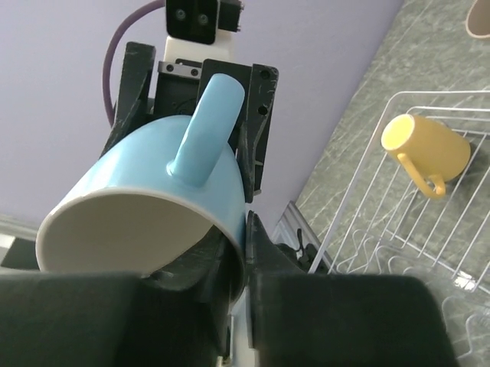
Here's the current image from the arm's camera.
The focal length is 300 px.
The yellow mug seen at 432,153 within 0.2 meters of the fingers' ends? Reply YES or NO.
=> NO
